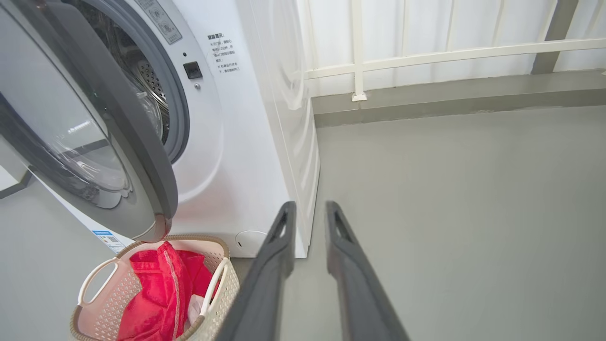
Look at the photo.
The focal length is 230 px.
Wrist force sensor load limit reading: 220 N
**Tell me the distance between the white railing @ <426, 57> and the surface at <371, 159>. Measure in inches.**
23.9

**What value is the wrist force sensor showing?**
220 N

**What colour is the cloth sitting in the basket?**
The cloth is mostly bright red.

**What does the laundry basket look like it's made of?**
Perforated plastic

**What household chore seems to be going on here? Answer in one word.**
Laundry

